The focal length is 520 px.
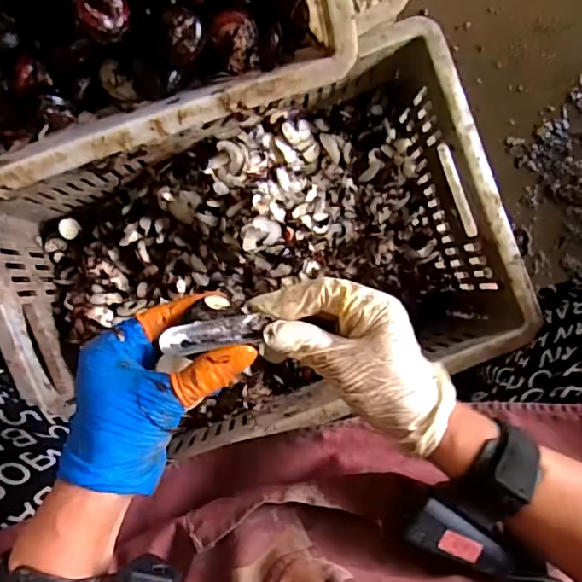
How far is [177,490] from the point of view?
38.3 cm

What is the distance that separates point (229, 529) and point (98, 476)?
10.7cm

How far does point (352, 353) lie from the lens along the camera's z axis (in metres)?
0.308

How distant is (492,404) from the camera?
1.342 feet

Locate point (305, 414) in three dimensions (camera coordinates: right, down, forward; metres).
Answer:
(0.013, 0.114, 0.479)

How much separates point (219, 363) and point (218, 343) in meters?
0.014

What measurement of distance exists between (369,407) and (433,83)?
32.8 centimetres

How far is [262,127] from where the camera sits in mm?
528

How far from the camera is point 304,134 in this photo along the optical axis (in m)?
0.536

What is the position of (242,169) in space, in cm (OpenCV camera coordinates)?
(-4.7, -11.8, 51.4)

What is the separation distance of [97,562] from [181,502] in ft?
0.330

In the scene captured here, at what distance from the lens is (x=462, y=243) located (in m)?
0.555

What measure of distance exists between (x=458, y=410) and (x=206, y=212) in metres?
0.319

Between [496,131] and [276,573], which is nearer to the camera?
[276,573]

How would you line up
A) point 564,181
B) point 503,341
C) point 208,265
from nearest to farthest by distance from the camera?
point 503,341 < point 208,265 < point 564,181

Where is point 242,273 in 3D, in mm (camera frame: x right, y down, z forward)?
(-51, -18, 550)

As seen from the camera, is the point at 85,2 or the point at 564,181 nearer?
the point at 85,2

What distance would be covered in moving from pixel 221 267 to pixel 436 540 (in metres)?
0.334

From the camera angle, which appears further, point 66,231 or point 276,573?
point 66,231

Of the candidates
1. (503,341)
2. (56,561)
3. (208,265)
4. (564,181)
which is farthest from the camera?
(564,181)

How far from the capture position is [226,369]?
0.960ft

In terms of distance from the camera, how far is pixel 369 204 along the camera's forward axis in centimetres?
60.3

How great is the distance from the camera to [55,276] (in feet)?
1.943
